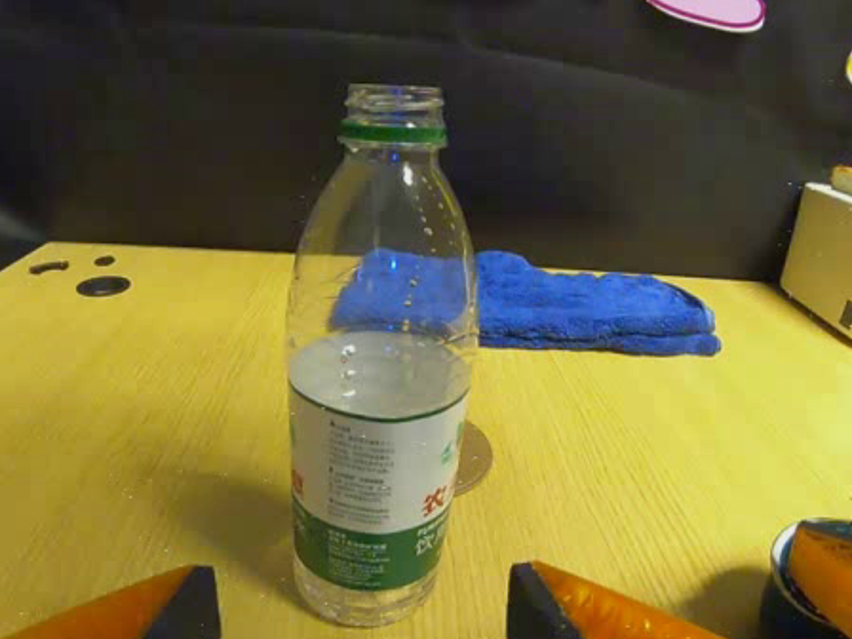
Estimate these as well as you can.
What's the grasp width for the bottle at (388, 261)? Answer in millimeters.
57 mm, roughly.
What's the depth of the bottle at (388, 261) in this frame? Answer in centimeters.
About 16.8 cm.
